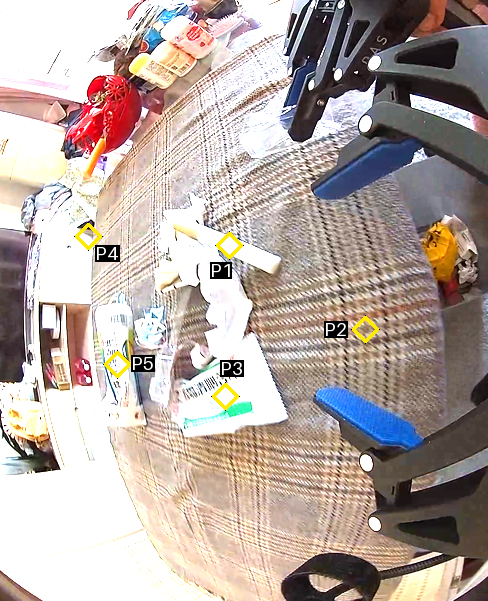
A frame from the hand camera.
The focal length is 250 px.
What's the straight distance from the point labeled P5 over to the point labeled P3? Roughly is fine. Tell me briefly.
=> Somewhere around 16cm.
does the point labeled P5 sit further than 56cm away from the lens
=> No
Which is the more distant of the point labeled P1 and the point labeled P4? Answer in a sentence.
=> The point labeled P4 is the more distant one.
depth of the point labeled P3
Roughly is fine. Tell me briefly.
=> About 19cm.
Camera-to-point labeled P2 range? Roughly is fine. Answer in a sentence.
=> It's roughly 14cm from the lens.
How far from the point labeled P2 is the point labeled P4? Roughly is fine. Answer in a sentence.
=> My estimate is 166cm.
